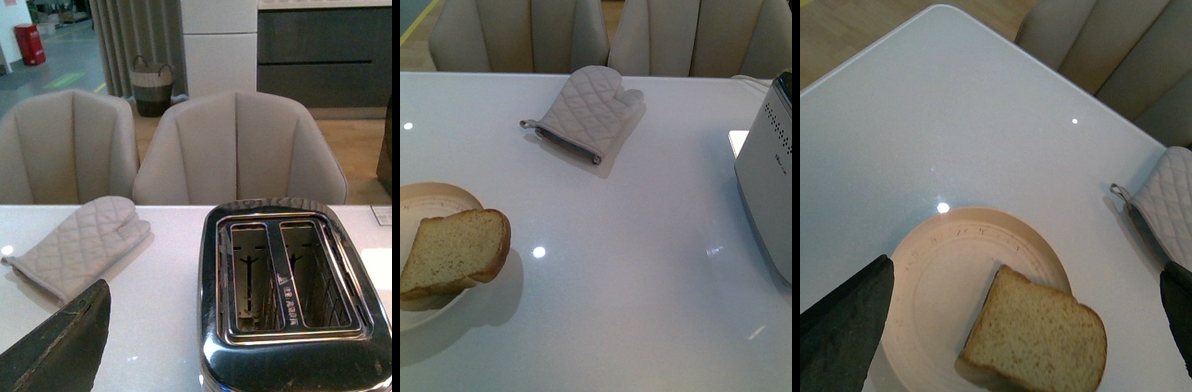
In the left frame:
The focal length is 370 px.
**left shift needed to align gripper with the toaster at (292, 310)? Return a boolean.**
False

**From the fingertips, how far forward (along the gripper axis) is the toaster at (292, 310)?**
Still 0.146 metres.

